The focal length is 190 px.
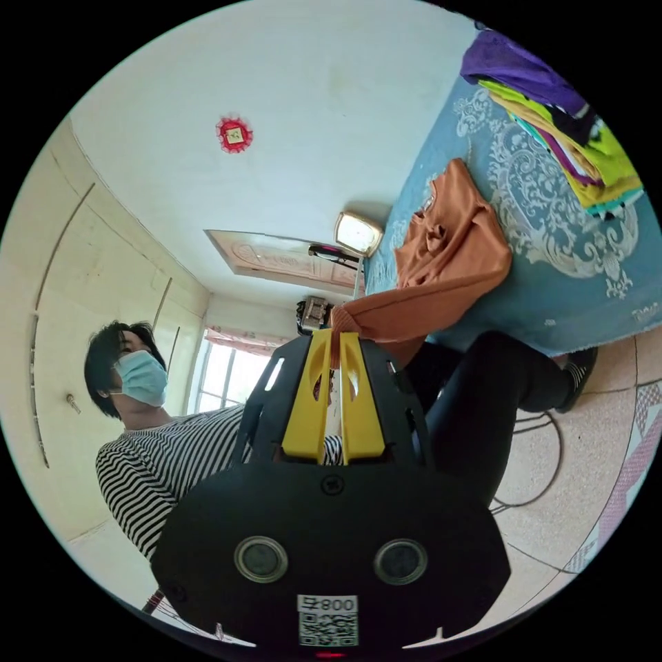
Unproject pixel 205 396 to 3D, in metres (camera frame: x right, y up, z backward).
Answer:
(-2.310, -1.072, -2.916)

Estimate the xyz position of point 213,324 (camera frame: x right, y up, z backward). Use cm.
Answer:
(-203.6, 19.3, -288.9)

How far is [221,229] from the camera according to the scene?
4.437 feet

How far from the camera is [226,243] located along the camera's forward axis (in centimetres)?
157.7

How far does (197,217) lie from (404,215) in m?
1.551

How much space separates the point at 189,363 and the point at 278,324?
5.697ft

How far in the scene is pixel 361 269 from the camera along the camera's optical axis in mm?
1333

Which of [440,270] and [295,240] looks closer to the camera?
[440,270]

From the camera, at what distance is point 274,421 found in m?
0.066

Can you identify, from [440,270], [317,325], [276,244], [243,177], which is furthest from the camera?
[317,325]

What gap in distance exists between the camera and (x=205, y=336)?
2789mm

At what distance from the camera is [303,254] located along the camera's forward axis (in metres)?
1.639

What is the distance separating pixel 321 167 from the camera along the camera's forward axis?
0.755 meters

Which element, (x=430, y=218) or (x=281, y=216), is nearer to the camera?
(x=430, y=218)

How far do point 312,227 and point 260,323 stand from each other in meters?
2.062

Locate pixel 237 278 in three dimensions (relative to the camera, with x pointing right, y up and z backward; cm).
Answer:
(-126.6, 74.2, -228.6)

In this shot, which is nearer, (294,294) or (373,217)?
(373,217)

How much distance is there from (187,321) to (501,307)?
338.8 centimetres

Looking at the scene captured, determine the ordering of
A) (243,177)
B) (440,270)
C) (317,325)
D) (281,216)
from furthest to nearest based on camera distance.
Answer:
(317,325)
(281,216)
(243,177)
(440,270)

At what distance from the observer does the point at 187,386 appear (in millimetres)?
2732

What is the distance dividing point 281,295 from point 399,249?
2.211m

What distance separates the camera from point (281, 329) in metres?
2.957

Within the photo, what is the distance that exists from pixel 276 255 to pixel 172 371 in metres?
2.409
